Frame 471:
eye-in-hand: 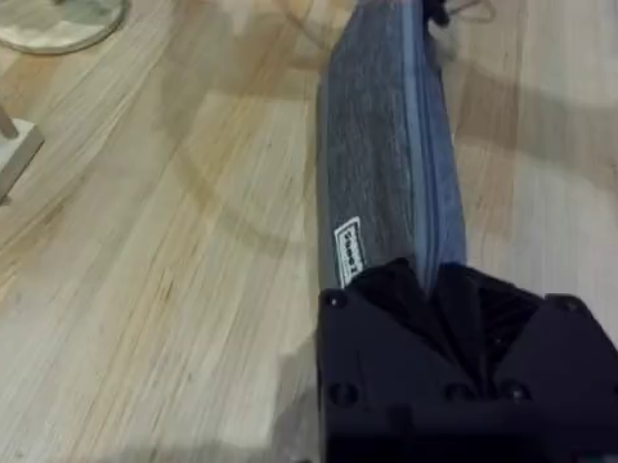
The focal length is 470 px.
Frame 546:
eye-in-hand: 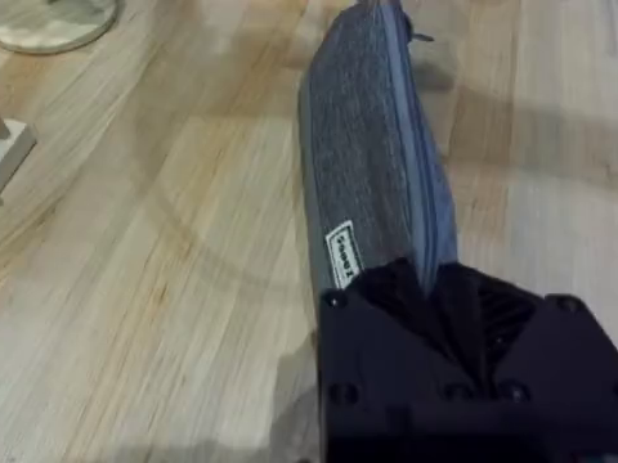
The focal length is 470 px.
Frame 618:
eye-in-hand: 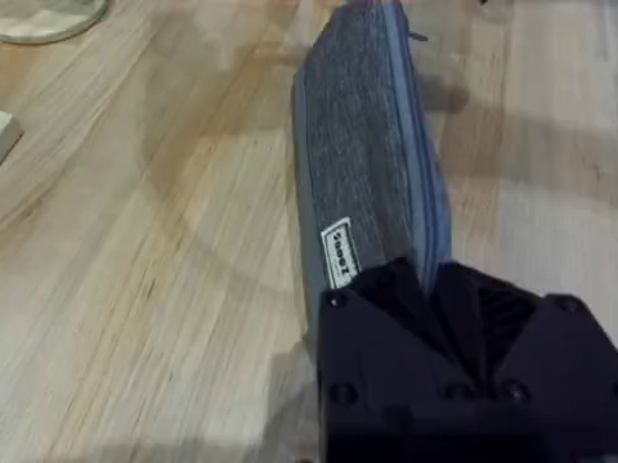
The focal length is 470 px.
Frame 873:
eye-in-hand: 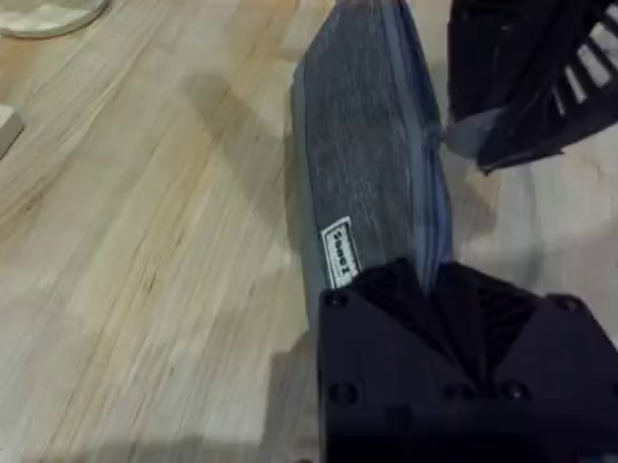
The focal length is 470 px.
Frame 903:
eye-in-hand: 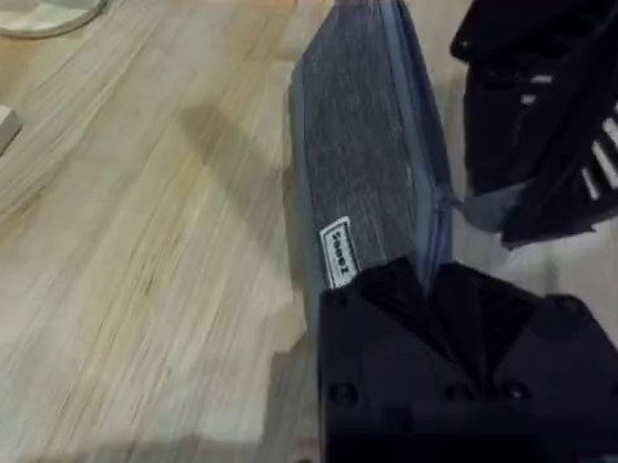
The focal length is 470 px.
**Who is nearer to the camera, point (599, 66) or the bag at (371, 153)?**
Point (599, 66).

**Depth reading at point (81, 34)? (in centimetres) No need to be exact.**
34 centimetres.

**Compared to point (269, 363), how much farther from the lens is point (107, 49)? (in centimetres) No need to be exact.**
9 centimetres.

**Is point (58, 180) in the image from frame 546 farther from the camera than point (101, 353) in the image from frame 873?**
Yes.

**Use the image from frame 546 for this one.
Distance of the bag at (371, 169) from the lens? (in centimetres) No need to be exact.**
23 centimetres.

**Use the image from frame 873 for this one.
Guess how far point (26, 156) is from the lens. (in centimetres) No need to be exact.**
29 centimetres.

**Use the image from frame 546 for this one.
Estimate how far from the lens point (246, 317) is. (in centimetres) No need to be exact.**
26 centimetres.

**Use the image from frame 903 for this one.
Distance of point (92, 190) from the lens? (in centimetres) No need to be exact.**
28 centimetres.

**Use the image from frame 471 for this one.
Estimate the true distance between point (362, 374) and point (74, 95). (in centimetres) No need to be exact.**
31 centimetres.

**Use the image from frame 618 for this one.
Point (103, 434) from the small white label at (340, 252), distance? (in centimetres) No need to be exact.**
14 centimetres.

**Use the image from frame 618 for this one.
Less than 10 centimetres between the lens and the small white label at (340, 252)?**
No.

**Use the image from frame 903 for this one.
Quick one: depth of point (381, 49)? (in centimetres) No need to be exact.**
23 centimetres.

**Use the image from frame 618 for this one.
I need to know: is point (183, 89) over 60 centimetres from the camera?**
No.

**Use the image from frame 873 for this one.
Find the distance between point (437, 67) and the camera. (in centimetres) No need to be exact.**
38 centimetres.

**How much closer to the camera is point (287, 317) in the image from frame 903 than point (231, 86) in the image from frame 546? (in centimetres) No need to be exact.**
8 centimetres.

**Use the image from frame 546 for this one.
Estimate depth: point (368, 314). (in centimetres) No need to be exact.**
13 centimetres.

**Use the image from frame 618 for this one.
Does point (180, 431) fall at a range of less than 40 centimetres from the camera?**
Yes.

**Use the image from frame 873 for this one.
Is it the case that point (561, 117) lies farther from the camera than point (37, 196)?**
No.

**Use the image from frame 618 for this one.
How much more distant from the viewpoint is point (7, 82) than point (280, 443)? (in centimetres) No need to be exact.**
8 centimetres.

